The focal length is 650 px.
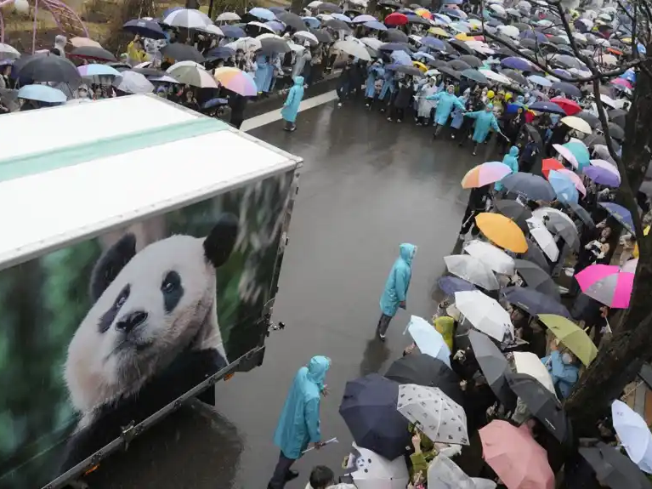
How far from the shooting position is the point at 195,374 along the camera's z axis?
625 cm

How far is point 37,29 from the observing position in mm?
20387

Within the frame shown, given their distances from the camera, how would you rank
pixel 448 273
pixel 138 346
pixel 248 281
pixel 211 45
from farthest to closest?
pixel 211 45
pixel 448 273
pixel 248 281
pixel 138 346

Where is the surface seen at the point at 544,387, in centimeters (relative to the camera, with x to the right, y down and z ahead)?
(203, 133, 608)

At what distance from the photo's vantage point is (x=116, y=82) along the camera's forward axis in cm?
1135

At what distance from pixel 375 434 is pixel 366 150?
37.4 ft

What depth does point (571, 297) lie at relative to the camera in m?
11.2

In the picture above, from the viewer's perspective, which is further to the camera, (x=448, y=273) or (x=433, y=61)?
(x=433, y=61)

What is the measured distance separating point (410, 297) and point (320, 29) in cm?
1246

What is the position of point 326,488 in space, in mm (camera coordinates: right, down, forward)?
(7, 1909, 5117)

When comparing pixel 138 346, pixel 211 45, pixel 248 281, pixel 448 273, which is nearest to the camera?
pixel 138 346

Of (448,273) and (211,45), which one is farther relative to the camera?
(211,45)

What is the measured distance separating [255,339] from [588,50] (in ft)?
83.7

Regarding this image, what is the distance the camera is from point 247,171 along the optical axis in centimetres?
581

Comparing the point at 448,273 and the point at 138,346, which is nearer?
the point at 138,346

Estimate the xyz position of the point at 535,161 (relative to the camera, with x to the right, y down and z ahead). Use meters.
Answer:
(5.12, -2.03, 15.93)

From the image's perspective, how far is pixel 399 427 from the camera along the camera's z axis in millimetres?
5680

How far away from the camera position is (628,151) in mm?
11193

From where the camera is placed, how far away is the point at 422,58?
20.8m

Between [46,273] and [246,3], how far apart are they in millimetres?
21045

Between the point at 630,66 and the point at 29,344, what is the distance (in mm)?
5244

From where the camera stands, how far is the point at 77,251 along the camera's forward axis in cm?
437

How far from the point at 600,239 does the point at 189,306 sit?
8049 mm
